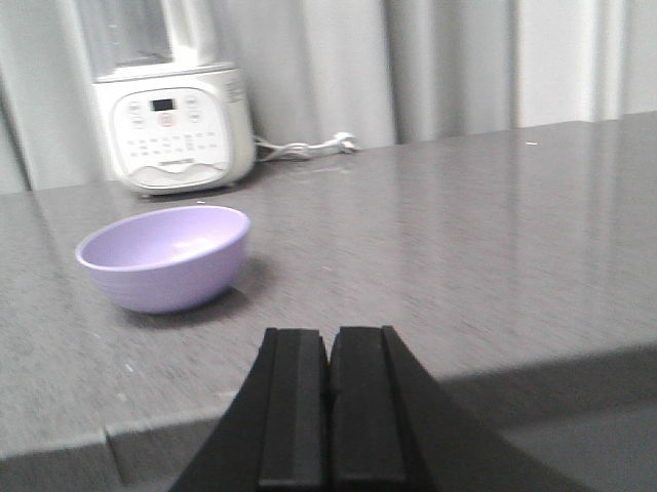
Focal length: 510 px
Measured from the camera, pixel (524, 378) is 31.5 cm away.
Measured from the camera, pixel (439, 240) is 49.5 cm away.
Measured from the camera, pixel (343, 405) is 8.7 cm away.
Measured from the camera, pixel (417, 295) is 39.7 cm away.
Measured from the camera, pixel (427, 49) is 87.9 cm away.
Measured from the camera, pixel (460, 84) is 92.5 cm away.
